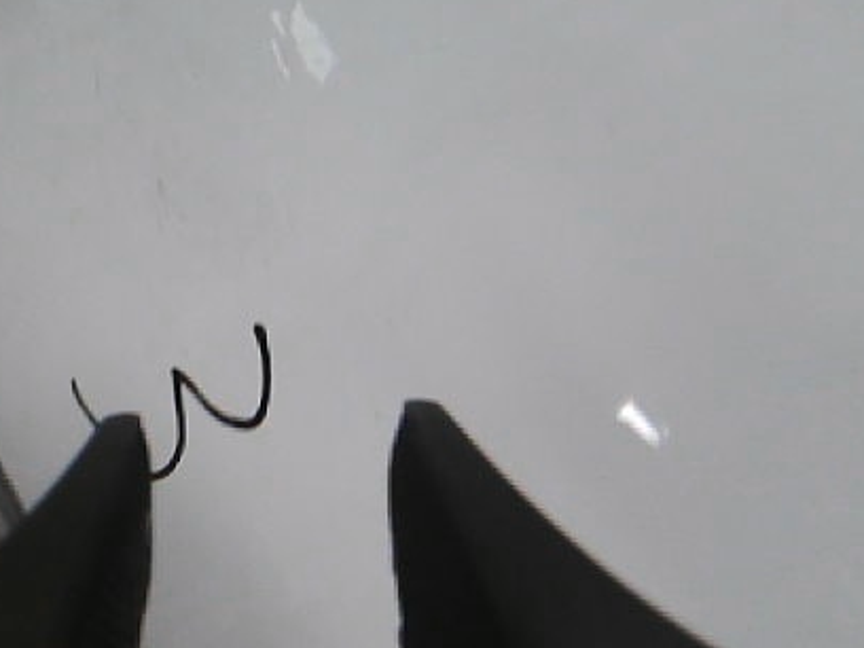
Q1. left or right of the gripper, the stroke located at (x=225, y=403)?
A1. left

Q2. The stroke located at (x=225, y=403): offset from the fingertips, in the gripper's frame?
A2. left 1.7 centimetres, down 11.7 centimetres and forward 20.7 centimetres

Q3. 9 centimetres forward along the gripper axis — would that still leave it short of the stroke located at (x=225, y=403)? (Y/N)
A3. Y

